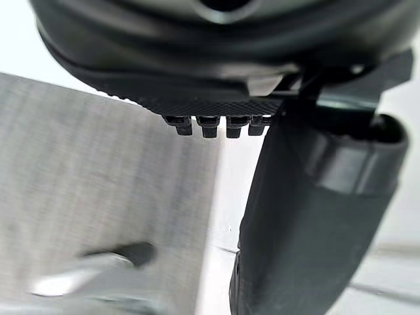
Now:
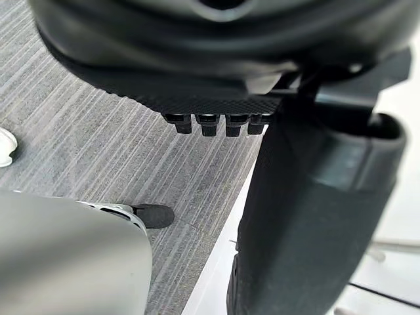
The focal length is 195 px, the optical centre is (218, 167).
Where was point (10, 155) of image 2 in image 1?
out of view
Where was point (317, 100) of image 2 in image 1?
on the gripper
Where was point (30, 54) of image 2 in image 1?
out of view
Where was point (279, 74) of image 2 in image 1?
on the gripper
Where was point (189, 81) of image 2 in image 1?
on the gripper
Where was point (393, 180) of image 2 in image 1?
on the gripper
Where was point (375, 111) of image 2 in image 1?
on the gripper
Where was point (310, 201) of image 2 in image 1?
on the gripper
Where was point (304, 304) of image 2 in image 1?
on the gripper
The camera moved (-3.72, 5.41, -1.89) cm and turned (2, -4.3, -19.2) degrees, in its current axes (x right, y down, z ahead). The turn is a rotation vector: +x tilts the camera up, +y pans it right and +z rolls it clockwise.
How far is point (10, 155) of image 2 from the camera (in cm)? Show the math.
Match in image 1: out of view, so can't triangulate
Depth ~ 52.4 cm
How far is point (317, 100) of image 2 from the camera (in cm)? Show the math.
Match in image 1: it moves with the camera, so can't triangulate
Depth ~ 5.1 cm
